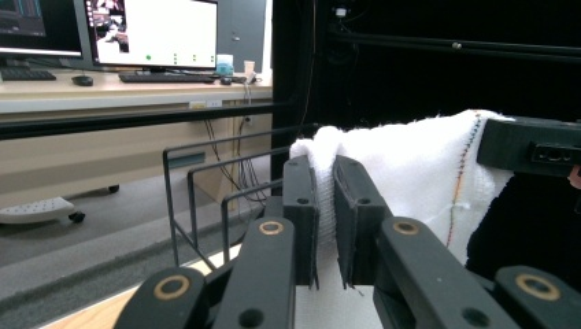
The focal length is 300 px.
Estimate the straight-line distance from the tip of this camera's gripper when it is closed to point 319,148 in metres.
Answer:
0.01

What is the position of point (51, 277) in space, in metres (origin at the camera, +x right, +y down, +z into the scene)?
(-0.979, 0.461, 1.206)

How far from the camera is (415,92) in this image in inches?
47.64

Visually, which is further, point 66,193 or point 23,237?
point 23,237

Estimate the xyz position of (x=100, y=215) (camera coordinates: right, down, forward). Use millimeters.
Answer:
(-1039, 279, 1614)

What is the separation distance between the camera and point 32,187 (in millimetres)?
1115

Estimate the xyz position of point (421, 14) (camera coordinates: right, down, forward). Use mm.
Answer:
(481, -555, 1090)

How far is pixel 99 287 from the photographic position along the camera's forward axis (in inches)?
46.76

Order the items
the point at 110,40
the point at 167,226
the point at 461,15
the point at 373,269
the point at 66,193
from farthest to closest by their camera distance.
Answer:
1. the point at 167,226
2. the point at 110,40
3. the point at 66,193
4. the point at 461,15
5. the point at 373,269

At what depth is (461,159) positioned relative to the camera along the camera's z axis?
5.70 inches

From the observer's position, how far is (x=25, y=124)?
78.0cm

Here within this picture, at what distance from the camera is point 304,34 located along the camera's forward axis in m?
1.30

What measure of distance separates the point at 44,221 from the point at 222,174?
93.1 cm

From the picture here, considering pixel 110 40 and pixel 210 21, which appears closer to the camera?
pixel 110 40

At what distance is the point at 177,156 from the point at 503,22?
1.40m

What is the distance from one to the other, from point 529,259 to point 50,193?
1794 mm

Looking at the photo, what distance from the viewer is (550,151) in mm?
138

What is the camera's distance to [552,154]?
0.14 meters

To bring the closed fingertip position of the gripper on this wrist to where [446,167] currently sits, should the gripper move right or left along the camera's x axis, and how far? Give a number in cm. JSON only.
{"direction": "right", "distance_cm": 6.4}

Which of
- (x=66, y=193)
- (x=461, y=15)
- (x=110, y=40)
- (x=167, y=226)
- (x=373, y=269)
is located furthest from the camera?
(x=167, y=226)

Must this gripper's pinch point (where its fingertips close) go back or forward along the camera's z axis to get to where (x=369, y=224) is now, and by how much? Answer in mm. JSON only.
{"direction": "back", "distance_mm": 37}

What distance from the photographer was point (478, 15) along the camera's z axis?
3.151 ft

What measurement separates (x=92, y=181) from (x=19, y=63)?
2.185 feet

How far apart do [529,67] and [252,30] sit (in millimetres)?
4399

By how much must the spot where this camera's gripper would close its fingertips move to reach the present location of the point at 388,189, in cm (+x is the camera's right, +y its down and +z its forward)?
(3.2, 0.3, 1.2)

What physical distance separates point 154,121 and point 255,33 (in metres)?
4.21

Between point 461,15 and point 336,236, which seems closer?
point 336,236
